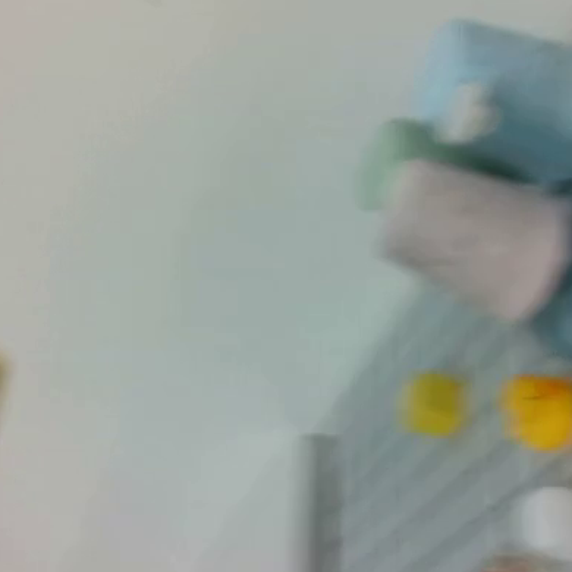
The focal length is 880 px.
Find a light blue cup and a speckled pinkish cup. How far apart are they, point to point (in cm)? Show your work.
Light blue cup: pixel (505, 78), depth ≈ 41.0 cm
Speckled pinkish cup: pixel (475, 239), depth ≈ 43.2 cm
Offset across the image ≈ 7.2 cm
Depth offset = 43.2 - 41.0 = 2.2 cm
Straight-line distance = √(offset across the image² + depth offset²) = √(7.2² + 2.2²) = 7.5 cm
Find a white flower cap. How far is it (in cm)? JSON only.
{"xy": [470, 107], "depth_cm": 40.0}
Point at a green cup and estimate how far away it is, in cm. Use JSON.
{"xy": [404, 159], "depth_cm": 45.8}
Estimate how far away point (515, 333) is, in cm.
55.5
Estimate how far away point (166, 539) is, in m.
1.195
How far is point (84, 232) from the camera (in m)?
0.739
